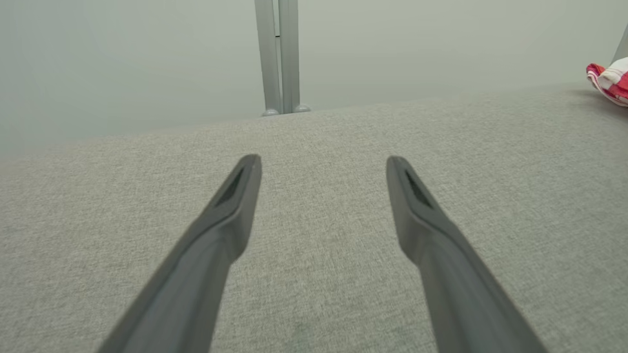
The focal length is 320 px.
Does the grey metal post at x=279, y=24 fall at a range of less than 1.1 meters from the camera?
Yes.
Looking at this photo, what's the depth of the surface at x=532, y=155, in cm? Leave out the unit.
27.6
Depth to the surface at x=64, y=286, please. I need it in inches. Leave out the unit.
6.9
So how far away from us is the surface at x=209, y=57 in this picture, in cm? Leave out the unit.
58.5
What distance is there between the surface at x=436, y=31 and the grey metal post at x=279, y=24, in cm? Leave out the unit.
35.5
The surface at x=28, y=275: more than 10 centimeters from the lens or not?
Yes.
